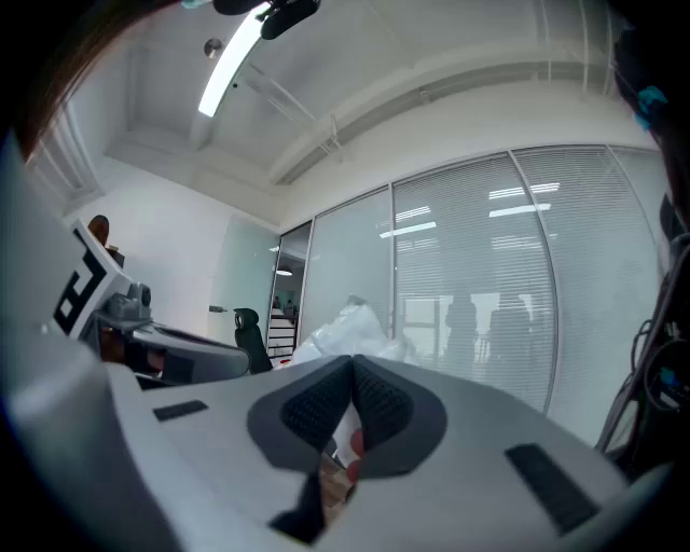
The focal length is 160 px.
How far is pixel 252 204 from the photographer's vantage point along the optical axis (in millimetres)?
2343

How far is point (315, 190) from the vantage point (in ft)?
7.441

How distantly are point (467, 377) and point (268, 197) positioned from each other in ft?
11.396

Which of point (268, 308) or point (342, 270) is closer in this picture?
point (342, 270)

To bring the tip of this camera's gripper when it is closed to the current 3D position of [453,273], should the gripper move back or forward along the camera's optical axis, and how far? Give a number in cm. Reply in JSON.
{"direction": "forward", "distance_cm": 85.8}

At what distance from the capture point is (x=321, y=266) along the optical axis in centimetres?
176.1

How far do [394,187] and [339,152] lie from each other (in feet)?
4.465

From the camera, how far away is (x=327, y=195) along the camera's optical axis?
2.039m

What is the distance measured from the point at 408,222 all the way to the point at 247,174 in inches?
108.91

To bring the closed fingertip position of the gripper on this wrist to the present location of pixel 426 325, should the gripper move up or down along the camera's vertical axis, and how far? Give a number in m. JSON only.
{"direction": "down", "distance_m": 0.290}

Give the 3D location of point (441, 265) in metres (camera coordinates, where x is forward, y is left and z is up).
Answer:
(1.023, -0.632, 0.055)

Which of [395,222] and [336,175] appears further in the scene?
[336,175]

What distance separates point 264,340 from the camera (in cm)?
223.1

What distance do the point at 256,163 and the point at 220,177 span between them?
0.757 m

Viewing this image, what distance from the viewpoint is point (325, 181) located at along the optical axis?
2167 millimetres

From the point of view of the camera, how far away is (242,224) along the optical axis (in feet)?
6.836

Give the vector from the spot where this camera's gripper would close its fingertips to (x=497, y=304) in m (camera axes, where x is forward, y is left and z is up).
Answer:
(0.647, -0.886, -0.130)

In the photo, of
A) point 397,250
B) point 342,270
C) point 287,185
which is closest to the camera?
point 397,250

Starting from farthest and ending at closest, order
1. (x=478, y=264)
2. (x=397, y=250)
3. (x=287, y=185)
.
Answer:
(x=287, y=185)
(x=397, y=250)
(x=478, y=264)

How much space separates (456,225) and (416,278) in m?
0.481

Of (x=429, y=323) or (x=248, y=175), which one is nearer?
(x=429, y=323)

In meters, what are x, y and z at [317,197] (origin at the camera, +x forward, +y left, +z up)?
(2.170, 0.454, 1.087)

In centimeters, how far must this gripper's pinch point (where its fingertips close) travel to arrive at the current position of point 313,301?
167.2

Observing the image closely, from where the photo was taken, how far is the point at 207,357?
9.3 cm

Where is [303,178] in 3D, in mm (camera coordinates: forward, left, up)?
(2636, 830, 1731)

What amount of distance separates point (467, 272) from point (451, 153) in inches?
43.37

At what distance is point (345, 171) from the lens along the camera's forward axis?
1935mm
